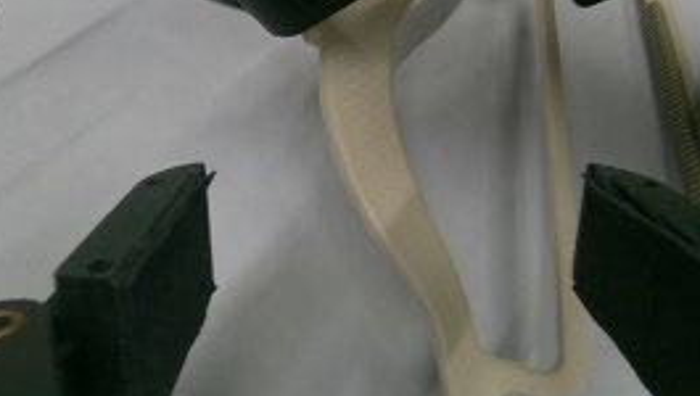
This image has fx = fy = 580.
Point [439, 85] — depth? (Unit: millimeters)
Looks like 175 millimeters.
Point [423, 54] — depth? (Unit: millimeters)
Looks like 180 millimeters.
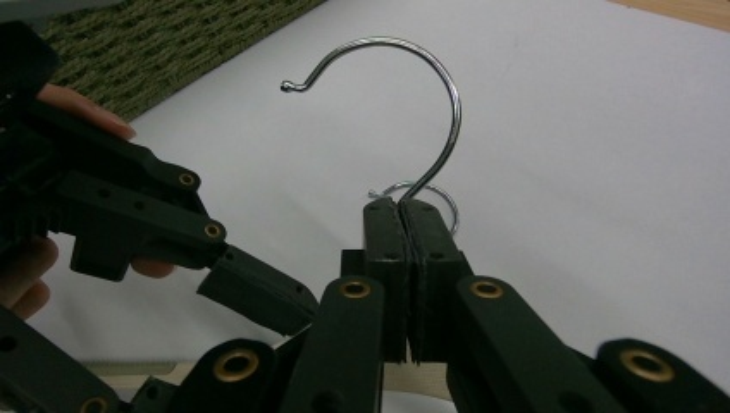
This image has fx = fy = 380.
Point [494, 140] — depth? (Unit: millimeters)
Looks like 237 millimeters.
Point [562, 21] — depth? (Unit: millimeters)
Looks like 304 millimeters.
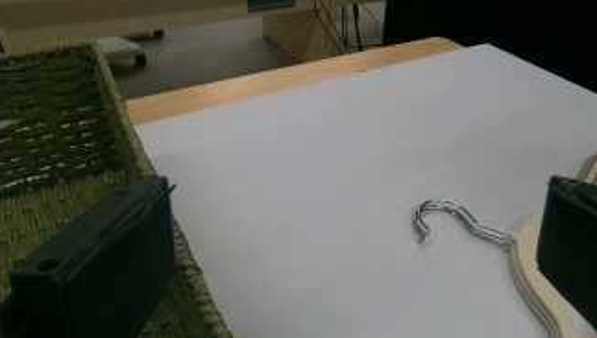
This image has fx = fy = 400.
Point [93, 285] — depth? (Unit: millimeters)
Looks like 64 millimeters.
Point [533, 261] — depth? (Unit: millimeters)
Looks like 308 millimeters.
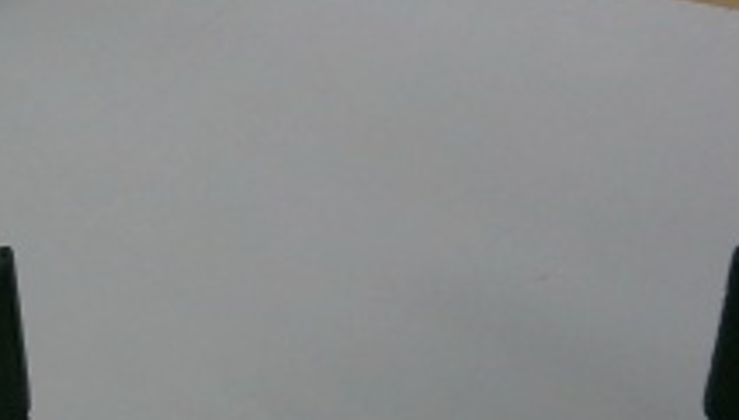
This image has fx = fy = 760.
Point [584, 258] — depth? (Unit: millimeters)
Looks like 275 millimeters.
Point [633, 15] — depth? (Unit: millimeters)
Looks like 399 millimeters.
